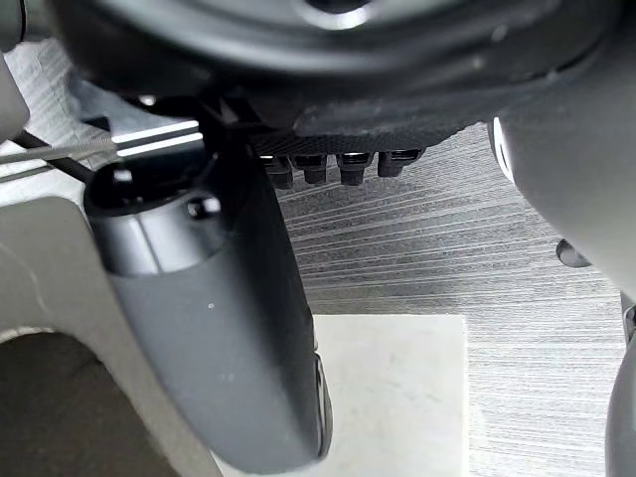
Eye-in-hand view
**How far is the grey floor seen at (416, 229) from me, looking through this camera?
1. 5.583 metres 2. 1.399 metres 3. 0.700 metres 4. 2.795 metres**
3.

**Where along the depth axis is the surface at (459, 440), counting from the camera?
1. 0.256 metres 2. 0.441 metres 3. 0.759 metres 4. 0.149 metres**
2.

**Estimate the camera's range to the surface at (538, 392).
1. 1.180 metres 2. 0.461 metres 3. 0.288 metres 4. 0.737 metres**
4.

